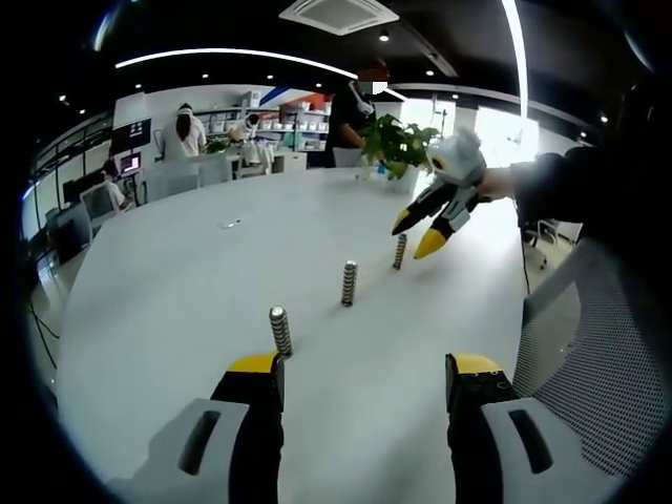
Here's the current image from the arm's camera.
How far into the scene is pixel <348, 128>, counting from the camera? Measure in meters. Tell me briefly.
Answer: Measured from the camera, pixel <348, 128> is 1.332 meters away.
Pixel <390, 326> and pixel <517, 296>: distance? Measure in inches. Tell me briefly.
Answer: Going straight from pixel <390, 326> to pixel <517, 296> covers 9.9 inches.
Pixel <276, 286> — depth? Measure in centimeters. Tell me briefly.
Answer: Looking through the camera, pixel <276, 286> is about 28.6 centimeters away.
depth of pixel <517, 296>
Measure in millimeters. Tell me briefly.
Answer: The estimated depth of pixel <517, 296> from the camera is 309 millimeters.
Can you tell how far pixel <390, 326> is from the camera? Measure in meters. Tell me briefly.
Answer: From where the picture was taken, pixel <390, 326> is about 0.244 meters away.
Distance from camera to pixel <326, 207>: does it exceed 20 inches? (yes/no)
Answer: Yes
